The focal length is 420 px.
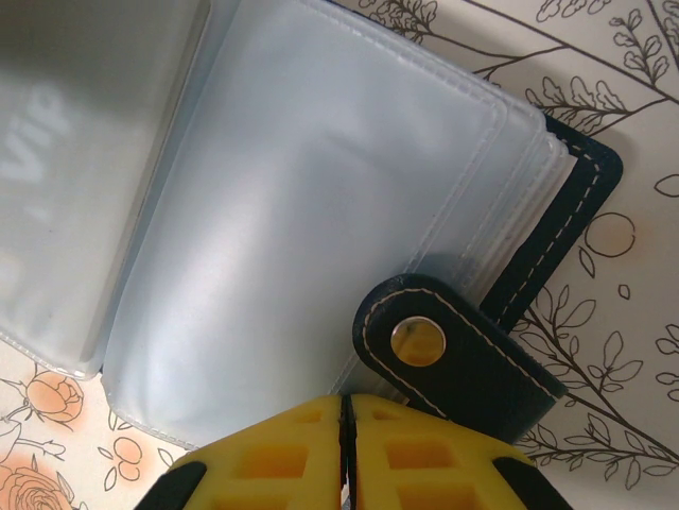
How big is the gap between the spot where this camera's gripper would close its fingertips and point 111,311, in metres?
0.060

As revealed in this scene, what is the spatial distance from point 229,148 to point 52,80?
0.137 feet

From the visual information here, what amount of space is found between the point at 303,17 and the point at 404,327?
0.189 ft

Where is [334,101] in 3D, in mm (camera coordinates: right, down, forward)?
(-1, -28, 75)

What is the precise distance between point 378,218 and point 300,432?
41 mm

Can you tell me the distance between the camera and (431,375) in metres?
0.074

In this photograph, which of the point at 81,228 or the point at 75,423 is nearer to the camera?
the point at 81,228

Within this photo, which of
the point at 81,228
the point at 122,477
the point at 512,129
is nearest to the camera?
the point at 512,129

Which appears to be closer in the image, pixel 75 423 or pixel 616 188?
pixel 616 188

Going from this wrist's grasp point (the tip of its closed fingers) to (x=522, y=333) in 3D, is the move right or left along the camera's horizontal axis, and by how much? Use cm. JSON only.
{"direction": "right", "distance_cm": 3.7}

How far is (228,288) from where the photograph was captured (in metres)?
0.086

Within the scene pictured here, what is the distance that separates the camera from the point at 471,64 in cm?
8.1

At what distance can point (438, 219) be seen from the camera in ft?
0.247

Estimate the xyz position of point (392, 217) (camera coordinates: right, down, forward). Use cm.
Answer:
(0.9, -0.7, 7.7)

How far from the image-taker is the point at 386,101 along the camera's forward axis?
0.073 metres

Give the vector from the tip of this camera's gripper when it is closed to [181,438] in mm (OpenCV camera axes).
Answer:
(-40, 8, 5)

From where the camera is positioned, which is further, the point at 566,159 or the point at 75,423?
the point at 75,423

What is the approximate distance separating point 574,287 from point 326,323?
5.1 cm

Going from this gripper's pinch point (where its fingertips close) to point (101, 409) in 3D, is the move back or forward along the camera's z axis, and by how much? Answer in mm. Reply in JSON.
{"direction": "forward", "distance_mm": 20}

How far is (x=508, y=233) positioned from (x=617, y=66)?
0.037 meters

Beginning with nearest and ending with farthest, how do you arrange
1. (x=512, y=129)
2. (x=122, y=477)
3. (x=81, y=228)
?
(x=512, y=129), (x=81, y=228), (x=122, y=477)

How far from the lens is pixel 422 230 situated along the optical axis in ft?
0.250

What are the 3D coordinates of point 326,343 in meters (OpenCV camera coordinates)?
(-0.003, 0.018, 0.085)

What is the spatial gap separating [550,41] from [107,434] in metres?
0.143

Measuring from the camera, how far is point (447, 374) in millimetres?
73

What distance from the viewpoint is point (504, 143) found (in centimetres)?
7.0

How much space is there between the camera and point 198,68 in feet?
0.267
